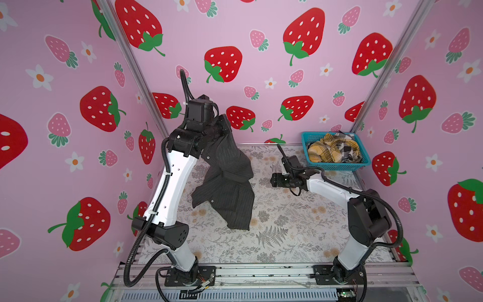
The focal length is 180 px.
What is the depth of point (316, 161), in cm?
102.5
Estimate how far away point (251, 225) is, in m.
0.89
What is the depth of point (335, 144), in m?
1.10
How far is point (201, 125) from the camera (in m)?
0.49
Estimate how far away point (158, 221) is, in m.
0.42
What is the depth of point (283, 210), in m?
0.94
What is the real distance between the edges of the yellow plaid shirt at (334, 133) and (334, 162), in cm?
22.5
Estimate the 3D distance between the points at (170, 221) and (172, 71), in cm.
76.9
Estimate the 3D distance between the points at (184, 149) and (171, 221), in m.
0.18
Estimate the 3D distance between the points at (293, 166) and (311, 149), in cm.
39.6
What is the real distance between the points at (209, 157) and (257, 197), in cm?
34.1
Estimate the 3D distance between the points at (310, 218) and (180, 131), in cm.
74.2
